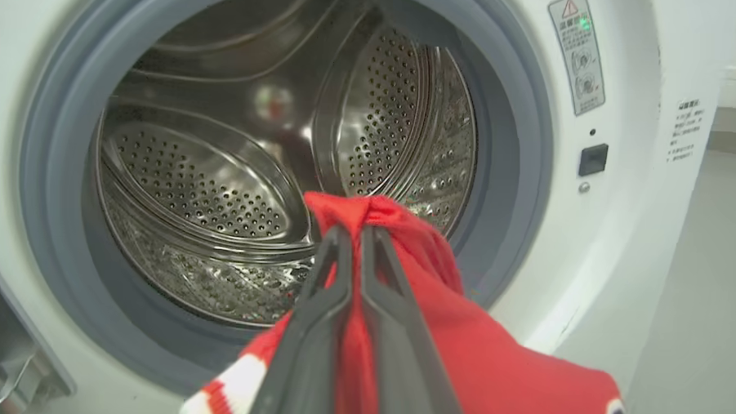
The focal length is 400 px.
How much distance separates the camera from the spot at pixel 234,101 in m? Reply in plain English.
About 0.579 meters.

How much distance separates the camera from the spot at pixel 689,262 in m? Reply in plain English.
About 0.880 meters.

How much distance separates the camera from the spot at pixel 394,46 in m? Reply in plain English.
About 0.632 meters.

